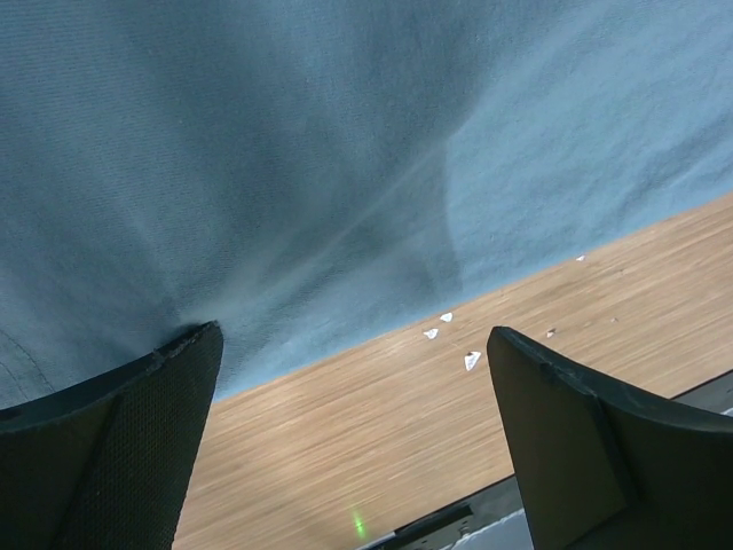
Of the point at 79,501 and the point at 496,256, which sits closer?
the point at 79,501

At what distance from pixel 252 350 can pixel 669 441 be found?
0.132 metres

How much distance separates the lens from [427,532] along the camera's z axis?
15.59 inches

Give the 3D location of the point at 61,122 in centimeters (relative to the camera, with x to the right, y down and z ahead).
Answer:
(-6.6, -3.3, 9.5)

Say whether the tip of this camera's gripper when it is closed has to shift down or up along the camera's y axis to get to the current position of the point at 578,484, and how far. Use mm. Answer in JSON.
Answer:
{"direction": "down", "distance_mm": 23}

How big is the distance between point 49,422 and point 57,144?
0.203ft

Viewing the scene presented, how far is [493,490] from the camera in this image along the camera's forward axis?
15.70 inches

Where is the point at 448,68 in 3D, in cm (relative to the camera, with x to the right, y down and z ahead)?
(2.1, -5.4, 11.6)

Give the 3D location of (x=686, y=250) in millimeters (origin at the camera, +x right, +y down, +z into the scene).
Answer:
(165, -14, 230)

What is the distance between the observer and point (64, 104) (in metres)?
0.093

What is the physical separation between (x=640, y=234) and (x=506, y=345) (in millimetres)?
119

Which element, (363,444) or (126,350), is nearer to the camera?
(126,350)

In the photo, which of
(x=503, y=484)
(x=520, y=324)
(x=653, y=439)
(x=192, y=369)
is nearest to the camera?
(x=653, y=439)

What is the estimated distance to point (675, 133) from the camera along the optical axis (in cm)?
16.3

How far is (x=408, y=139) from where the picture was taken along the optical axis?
0.126 m

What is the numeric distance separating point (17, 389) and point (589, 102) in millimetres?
202

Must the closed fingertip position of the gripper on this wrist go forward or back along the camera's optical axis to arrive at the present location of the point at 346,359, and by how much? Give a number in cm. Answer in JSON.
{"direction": "forward", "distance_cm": 4.2}

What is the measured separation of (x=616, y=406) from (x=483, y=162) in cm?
8.8

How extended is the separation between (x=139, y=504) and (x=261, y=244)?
0.234 feet

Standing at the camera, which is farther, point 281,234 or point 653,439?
point 281,234

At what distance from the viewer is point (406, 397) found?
9.07 inches

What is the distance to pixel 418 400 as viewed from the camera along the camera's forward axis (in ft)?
0.781

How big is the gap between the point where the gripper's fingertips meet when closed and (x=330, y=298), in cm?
1.8

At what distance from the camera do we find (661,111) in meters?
0.154

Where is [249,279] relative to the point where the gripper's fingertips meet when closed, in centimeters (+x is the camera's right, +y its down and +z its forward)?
(-3.4, -1.8, -0.9)

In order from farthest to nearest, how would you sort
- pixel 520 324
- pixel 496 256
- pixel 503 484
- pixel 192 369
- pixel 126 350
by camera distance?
pixel 503 484 > pixel 520 324 > pixel 496 256 > pixel 126 350 > pixel 192 369

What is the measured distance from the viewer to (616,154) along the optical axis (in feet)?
0.524
